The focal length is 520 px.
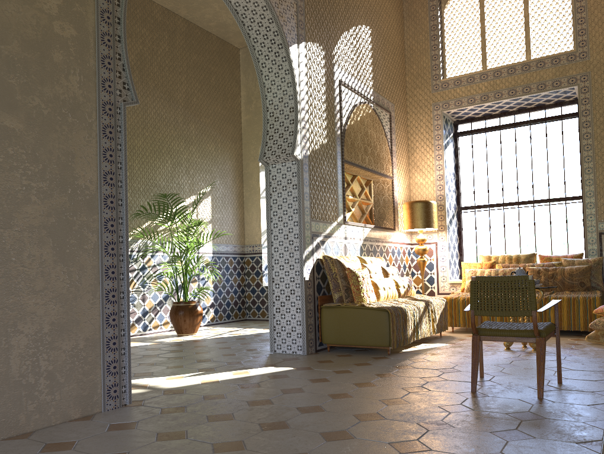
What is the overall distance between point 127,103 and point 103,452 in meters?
3.45

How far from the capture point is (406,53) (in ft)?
42.6

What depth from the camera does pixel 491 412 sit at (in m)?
4.60

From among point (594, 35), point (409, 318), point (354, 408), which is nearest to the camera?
point (354, 408)

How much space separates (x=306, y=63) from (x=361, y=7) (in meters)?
2.97

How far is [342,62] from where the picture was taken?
10.1 meters

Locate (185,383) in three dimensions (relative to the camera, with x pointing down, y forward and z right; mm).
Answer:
(1896, 6267, -1415)

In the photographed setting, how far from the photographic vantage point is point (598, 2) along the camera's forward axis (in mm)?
10861

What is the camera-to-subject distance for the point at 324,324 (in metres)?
8.46

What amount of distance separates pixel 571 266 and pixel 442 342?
3.31 metres

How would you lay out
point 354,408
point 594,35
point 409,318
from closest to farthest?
point 354,408 < point 409,318 < point 594,35

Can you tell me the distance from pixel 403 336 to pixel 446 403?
10.5 ft

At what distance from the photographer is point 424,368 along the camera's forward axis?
6.80 m

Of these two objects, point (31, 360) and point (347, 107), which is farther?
point (347, 107)

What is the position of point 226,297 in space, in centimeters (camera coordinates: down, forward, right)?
(193, 1441, -209)

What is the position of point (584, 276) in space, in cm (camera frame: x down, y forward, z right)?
(94, 997, 539)

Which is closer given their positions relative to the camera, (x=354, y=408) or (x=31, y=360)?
(x=31, y=360)

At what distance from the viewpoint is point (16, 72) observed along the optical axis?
4.61 m

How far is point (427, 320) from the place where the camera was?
360 inches

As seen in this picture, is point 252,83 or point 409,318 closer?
point 409,318

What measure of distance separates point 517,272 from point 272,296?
3.92 metres

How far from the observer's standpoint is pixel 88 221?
16.7ft

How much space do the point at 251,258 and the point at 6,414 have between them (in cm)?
1095
